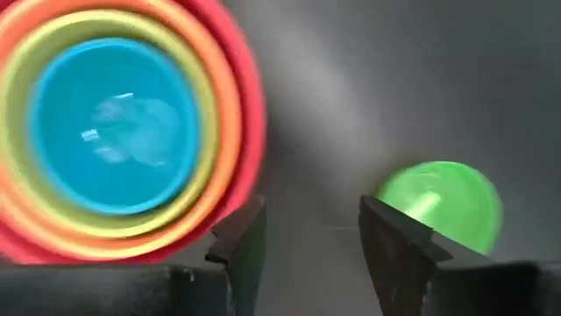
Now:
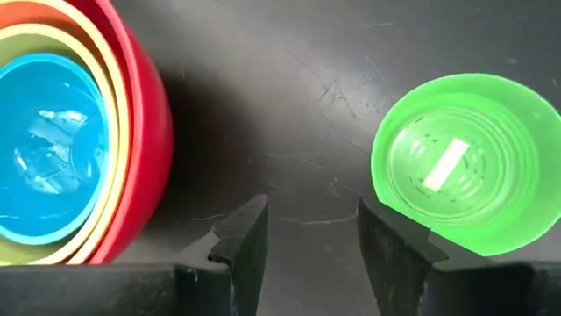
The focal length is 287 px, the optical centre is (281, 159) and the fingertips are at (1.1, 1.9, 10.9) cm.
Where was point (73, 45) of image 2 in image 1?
[161, 35]
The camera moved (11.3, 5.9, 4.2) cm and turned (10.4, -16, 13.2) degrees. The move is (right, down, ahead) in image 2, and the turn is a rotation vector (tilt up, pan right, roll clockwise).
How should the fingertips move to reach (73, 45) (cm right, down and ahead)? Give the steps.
Match in image 1: (161, 35)
Lens distortion: small
Without the rotation = (161, 35) rotated by (-10.4, 16, -13.2) degrees = (234, 118)
Shift in x = 234 - 73 = 161 px
Pixels from centre = 234 - 281 = -47 px
Depth = (focal length * move right - pixels from centre * move ahead) / shift = (287 * 11.3 - (-47) * 4.2) / 161 = (3243.1 - (-197.4)) / 161 = 3440.5 / 161 = 21.4 cm
Right of the camera ~ -15.8 cm
Down from the camera ~ -8.6 cm
From the fingertips = (right, down, depth) - fingertips = (-15.8, -8.6, 21.4) - (1.1, 1.9, 10.9) = (-16.9, -10.5, 10.5) cm
If I closed now, would that point be between the fingertips? no
